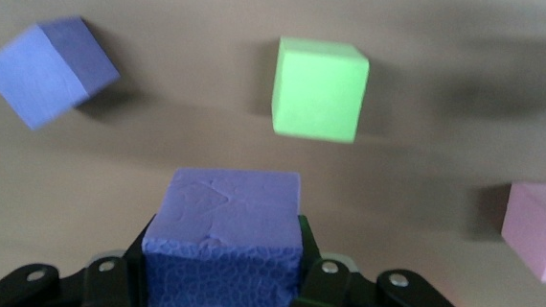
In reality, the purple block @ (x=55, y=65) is 8.1 centimetres wide.
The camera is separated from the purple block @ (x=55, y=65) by 26.5 centimetres.
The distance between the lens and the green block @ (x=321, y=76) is 25.7 centimetres.
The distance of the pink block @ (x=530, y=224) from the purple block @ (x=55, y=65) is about 40.3 centimetres.
